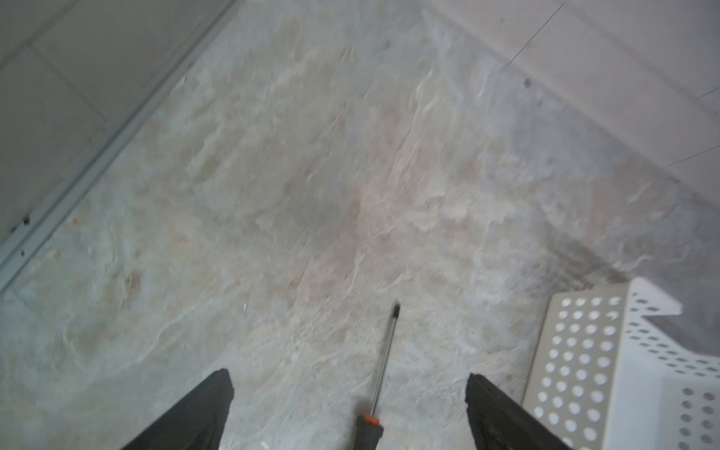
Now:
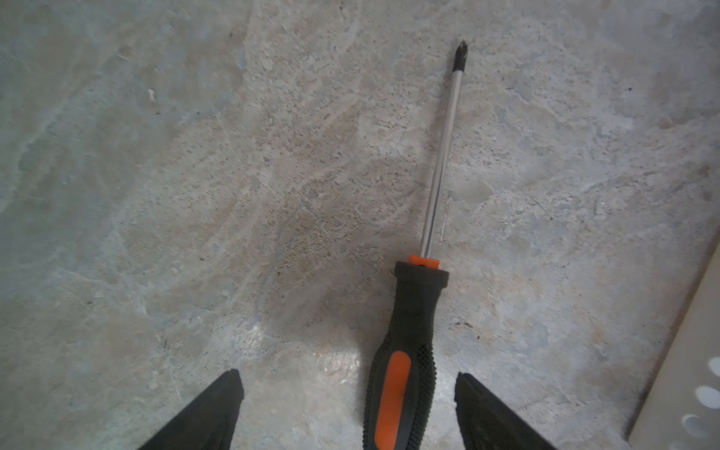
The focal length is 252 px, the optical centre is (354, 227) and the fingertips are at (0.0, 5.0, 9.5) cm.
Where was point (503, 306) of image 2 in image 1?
[413, 447]
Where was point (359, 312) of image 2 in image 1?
[332, 445]
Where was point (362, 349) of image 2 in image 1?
out of view
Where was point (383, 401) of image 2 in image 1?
out of view
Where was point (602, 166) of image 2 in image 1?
[462, 370]
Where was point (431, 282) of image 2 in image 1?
[374, 432]
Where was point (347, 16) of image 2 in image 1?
[348, 281]
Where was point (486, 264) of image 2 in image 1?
[404, 421]
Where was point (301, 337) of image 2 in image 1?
out of view
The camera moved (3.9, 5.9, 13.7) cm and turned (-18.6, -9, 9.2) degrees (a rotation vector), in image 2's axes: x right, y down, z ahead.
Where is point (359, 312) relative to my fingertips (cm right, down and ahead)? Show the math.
Match in image 1: (332, 445)
Lens distortion: small, but non-square pixels can throw off triangulation
Depth by eye ~ 13.0 cm
Right of the camera ~ 0.2 cm
Down from the camera ~ 4.1 cm
From the fingertips = (right, down, depth) - fingertips = (0.2, 4.1, 13.0) - (0.0, 5.0, 9.5) = (0.2, -0.9, 3.5) cm
Between the fingers? no
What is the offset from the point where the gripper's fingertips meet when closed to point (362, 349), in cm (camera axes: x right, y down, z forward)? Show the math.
Match in image 1: out of view, so can't triangulate
Depth by eye ~ 13.1 cm
Right of the camera ~ 0.4 cm
Down from the camera ~ 5.9 cm
From the fingertips = (right, down, depth) - fingertips = (0.4, 5.9, 13.1) - (0.0, 5.0, 9.5) = (0.4, 0.9, 3.6) cm
Between the fingers? no
